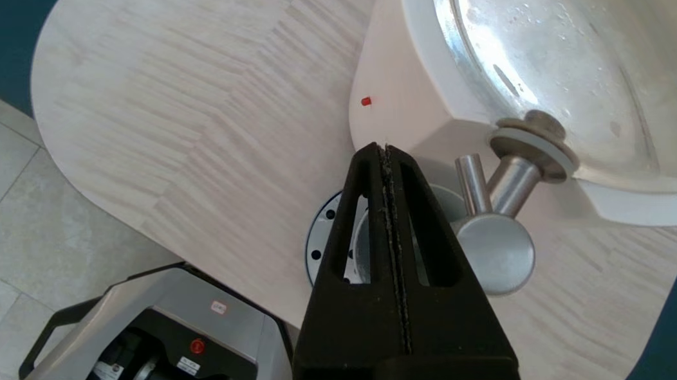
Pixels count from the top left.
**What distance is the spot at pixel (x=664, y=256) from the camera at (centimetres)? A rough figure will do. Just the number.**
41

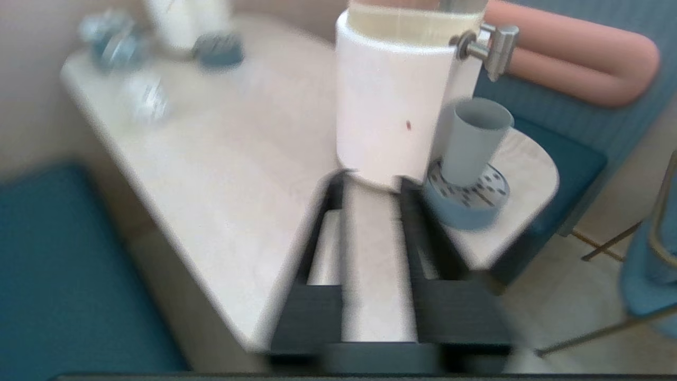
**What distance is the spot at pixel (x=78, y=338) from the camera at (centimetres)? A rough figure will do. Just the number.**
69

